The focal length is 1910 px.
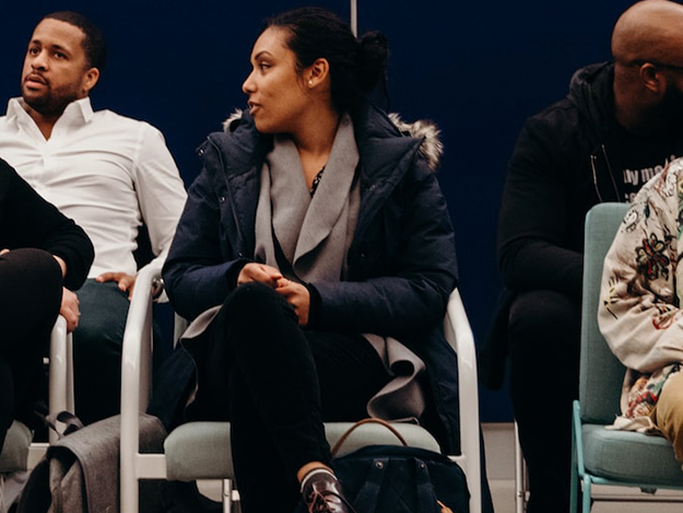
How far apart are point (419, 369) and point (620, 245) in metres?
0.41

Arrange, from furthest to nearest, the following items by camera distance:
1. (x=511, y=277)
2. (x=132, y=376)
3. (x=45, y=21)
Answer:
(x=45, y=21) → (x=511, y=277) → (x=132, y=376)

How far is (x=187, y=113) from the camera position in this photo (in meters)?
5.27

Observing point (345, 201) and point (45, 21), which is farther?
point (45, 21)

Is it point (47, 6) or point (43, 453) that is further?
point (47, 6)

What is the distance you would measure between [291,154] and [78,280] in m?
0.51

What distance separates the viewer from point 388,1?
209 inches

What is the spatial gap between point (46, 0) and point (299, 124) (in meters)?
1.71

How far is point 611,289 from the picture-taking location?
10.9ft

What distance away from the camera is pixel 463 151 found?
17.6 ft

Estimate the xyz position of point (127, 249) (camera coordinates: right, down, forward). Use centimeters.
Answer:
(-51, -2, 448)

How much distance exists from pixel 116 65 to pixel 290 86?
5.23 ft

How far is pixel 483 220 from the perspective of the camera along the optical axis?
5.36m

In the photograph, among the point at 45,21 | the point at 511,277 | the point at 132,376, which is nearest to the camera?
the point at 132,376

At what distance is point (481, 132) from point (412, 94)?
0.22m

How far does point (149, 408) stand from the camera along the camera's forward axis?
3530 mm

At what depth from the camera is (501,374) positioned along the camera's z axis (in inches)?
157

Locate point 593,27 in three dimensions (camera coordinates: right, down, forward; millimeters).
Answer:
(688, -627, 5329)

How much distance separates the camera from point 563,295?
12.5ft

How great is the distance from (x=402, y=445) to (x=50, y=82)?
175cm

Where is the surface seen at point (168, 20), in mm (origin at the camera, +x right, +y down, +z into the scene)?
(-479, -656, 5273)

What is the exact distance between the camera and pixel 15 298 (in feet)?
10.7

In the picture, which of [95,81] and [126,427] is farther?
[95,81]
